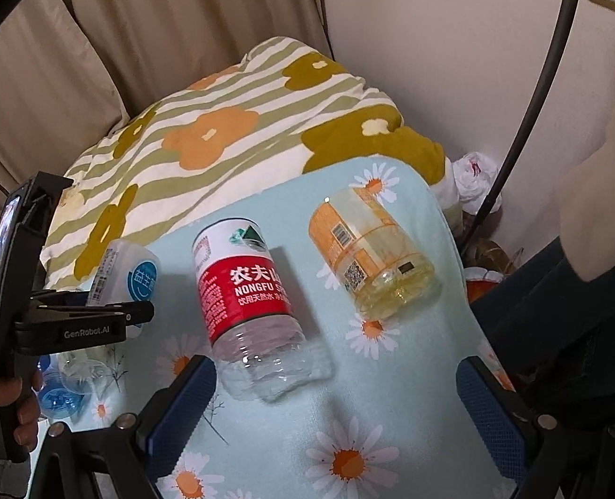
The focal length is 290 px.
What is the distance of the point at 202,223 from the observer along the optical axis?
0.308 metres

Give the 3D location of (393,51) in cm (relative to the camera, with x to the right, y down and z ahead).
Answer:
(24.9, -63.0, 72.3)

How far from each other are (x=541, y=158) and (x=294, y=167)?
47.8cm

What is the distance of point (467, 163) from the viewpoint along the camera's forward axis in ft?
1.976

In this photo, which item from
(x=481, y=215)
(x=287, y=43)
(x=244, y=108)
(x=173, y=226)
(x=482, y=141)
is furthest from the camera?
(x=287, y=43)

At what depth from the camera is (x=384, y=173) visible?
27.4 cm

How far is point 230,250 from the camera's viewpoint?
0.654ft

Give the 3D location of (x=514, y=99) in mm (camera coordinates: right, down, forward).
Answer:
(398, -317, 411)

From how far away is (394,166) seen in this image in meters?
0.269

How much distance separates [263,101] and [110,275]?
2.432 feet

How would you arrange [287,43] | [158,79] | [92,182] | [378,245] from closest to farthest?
[378,245], [92,182], [287,43], [158,79]

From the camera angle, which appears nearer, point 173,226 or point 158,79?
point 173,226

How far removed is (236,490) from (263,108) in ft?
2.762

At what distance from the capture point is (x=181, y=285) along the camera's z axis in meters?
0.270

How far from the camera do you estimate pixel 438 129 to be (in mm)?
723

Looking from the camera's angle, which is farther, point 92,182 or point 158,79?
point 158,79

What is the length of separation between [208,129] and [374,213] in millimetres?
756

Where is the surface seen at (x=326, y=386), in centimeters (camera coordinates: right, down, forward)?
(1.2, 9.8, 19.1)

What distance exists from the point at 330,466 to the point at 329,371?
7.1 cm

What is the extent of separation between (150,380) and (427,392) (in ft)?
0.784

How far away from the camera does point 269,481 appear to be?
6.24 inches

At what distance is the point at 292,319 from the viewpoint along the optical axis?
0.182 metres

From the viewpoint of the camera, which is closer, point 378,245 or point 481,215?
point 378,245
